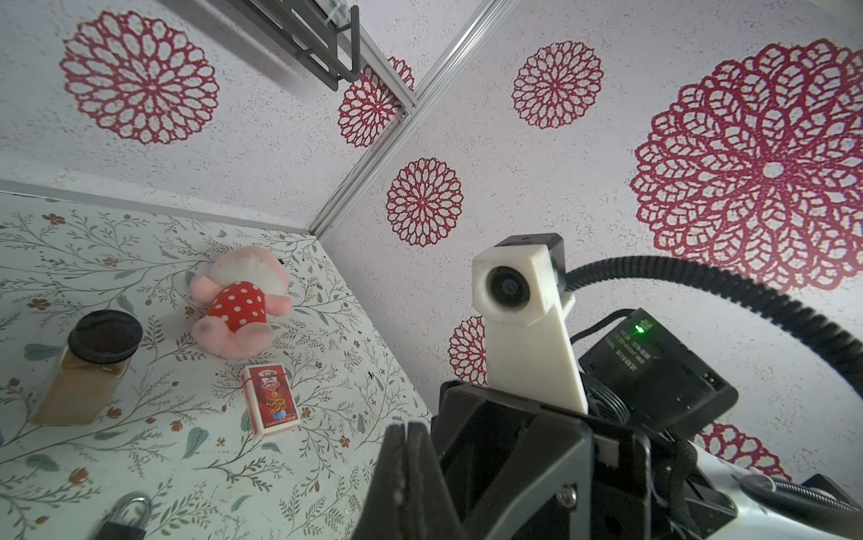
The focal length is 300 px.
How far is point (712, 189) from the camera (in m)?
0.516
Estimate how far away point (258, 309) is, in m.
0.435
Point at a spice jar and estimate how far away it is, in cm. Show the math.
Location: (106, 334)
Endpoints: (62, 425), (117, 311)
Span in pixels = sqrt((117 - 62)**2 + (425 - 311)**2) = 127 px
Real span ~ 11.2 cm
Depth = focal length * real span / span in pixels = 300 * 11.2 / 127 = 26.5 cm
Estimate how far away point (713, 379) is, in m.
0.162
